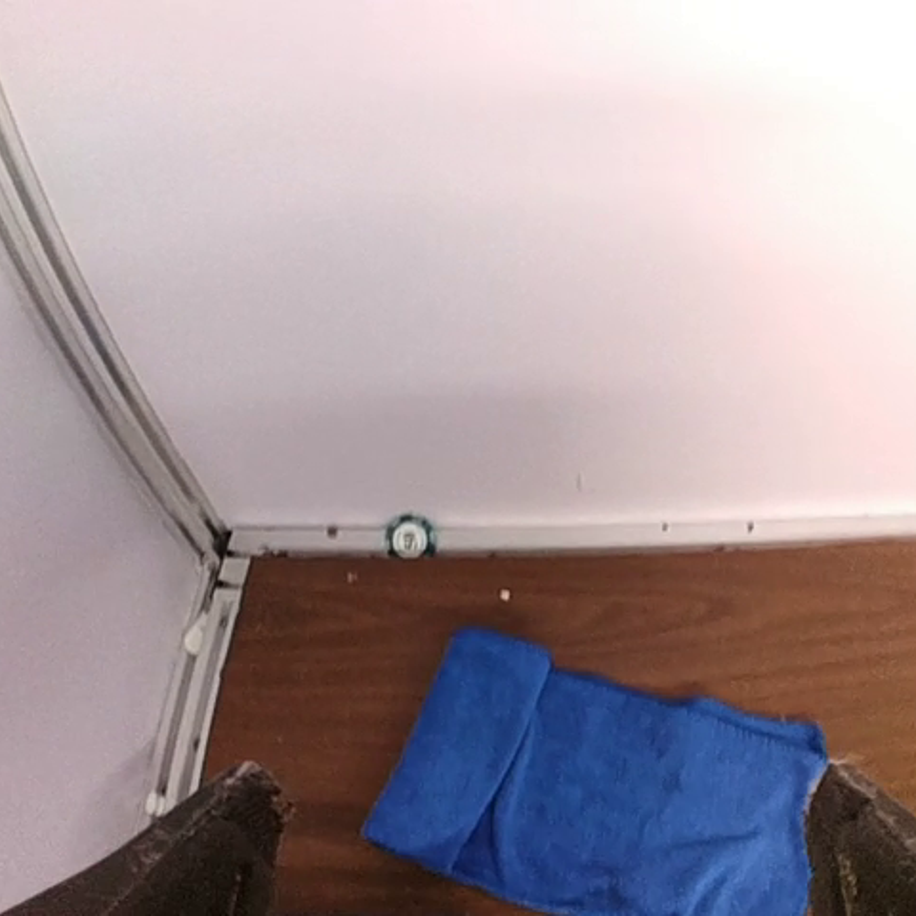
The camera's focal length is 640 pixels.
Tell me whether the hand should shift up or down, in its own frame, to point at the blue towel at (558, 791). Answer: Down
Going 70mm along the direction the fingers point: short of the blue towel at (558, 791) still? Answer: Yes
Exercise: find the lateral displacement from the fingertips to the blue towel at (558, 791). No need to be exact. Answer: Right 1cm
